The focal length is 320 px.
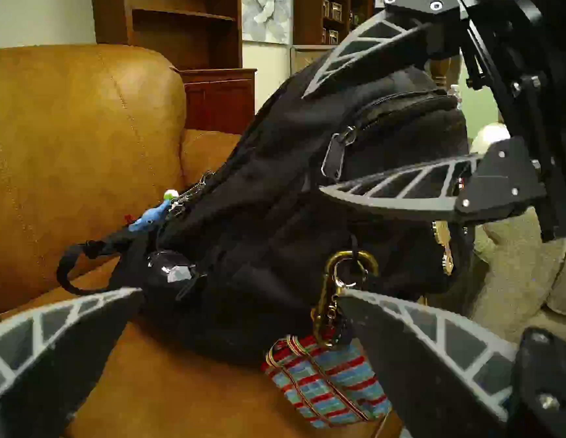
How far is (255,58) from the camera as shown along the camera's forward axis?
2.66 meters

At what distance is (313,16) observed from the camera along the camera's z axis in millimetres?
2921

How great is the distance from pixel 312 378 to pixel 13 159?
1.911 feet

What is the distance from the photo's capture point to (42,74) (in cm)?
52.9

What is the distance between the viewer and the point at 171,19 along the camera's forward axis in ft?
5.62

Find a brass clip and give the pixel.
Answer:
[337,285]

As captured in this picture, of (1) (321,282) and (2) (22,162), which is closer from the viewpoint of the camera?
(1) (321,282)

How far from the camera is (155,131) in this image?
0.72 m

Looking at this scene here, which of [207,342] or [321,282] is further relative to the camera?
[207,342]

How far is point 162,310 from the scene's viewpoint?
0.32m

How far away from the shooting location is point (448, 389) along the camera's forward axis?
2.63 inches

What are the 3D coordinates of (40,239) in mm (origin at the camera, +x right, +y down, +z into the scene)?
(-426, 39, 492)

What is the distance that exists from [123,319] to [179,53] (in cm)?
227.3

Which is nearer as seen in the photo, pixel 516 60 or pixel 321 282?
pixel 516 60

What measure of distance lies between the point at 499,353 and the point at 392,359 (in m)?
0.03

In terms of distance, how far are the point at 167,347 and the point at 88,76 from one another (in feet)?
1.93

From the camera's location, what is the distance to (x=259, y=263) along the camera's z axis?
0.25 m

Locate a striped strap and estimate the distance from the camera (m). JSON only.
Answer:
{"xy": [326, 383], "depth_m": 0.244}

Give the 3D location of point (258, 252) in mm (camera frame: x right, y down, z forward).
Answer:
(-18, 27, 253)
